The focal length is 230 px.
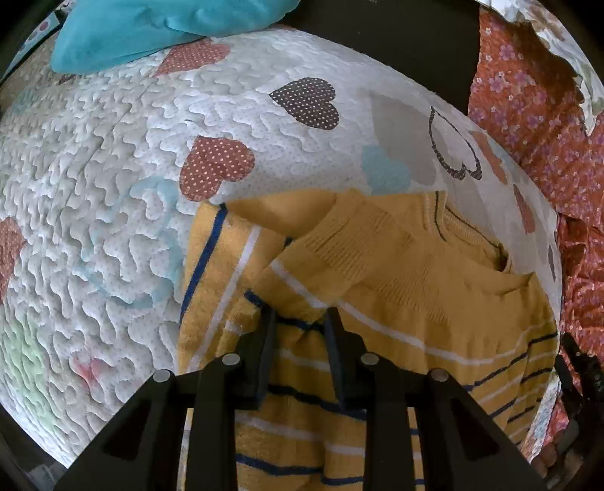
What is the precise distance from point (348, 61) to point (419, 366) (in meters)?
0.351

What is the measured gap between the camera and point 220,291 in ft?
0.385

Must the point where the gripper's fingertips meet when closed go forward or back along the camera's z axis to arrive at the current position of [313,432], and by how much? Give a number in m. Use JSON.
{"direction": "back", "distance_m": 0.027}

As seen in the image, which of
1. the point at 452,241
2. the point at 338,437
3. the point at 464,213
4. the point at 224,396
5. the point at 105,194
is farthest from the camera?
the point at 464,213

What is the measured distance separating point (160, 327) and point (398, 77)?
41.2cm

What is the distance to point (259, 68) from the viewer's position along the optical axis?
0.628 ft

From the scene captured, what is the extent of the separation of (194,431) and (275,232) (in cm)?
10.3

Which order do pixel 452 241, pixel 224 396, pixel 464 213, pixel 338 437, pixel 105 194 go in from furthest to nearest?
pixel 464 213 > pixel 452 241 > pixel 105 194 > pixel 338 437 > pixel 224 396

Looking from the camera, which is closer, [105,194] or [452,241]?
[105,194]

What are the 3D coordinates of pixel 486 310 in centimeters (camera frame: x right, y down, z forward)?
(16.8, 5.1, 15.6)

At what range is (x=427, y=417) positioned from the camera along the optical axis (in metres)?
0.054

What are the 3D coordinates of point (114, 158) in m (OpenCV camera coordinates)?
(-0.157, -0.081, 0.138)

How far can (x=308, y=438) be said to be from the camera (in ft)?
0.334

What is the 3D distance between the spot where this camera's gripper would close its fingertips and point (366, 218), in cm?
6.8

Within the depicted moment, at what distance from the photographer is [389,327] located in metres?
0.134

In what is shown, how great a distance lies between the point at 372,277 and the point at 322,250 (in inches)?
1.49

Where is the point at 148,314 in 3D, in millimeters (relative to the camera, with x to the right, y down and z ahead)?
(-96, 38, 121)

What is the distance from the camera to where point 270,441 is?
3.82 inches

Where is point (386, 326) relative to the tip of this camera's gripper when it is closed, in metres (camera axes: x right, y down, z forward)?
(0.054, 0.010, 0.003)

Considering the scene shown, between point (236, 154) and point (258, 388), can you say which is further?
point (236, 154)

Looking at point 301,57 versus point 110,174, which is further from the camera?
point 301,57

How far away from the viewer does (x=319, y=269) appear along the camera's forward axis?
119 mm

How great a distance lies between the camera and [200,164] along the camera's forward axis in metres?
0.156

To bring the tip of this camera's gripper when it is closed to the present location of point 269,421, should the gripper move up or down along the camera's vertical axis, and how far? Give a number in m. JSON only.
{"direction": "down", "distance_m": 0.055}

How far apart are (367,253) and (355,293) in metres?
0.025

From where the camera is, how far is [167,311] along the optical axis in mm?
125

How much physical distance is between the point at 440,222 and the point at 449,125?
0.659ft
